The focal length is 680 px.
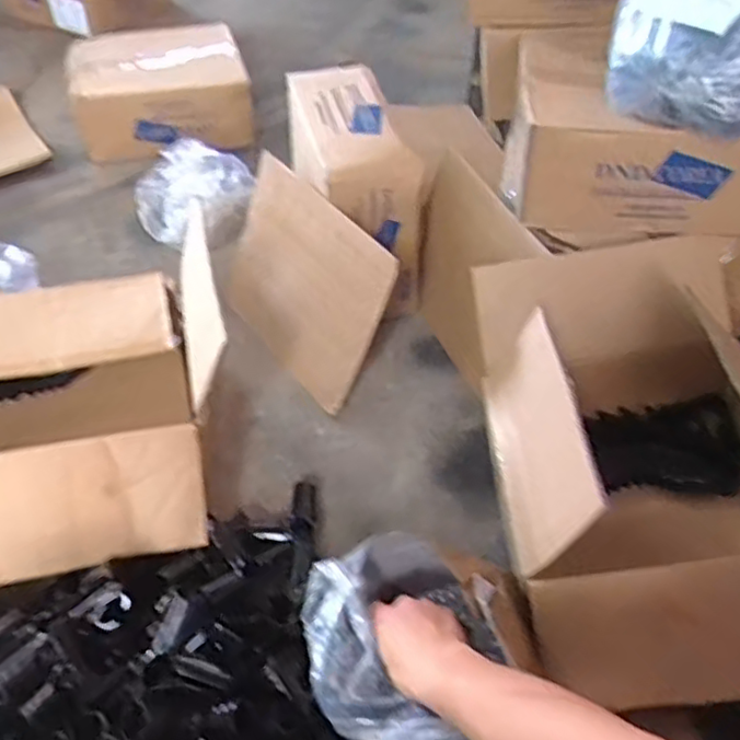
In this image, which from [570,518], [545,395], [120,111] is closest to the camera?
[570,518]

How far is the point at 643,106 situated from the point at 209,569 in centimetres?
72.9

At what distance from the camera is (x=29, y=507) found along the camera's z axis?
2.470 feet

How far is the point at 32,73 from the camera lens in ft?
5.187

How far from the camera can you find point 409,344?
1.116 m

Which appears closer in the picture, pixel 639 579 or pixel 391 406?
pixel 639 579

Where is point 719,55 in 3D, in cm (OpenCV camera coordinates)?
(37.9, -34.1, 69.4)

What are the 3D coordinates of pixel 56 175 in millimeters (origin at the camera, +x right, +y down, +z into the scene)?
(-622, -389, 1377)

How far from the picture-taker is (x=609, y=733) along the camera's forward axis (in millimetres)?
423

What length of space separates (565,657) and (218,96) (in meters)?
1.223

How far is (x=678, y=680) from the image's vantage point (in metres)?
0.661

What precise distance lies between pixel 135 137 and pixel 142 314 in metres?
0.598

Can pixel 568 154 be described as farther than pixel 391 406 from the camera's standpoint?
No

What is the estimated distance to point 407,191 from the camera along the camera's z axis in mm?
960

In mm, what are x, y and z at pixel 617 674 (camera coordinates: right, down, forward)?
(248, 303, 683)

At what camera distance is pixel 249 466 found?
925mm

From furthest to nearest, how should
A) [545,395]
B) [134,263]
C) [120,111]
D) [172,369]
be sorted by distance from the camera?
[120,111] → [134,263] → [172,369] → [545,395]

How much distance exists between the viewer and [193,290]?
0.873 m

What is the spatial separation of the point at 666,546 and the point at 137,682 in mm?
599

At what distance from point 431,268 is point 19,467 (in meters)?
0.655

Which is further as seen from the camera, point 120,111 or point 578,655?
point 120,111

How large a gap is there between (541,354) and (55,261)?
891 millimetres

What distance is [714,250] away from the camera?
0.805 metres
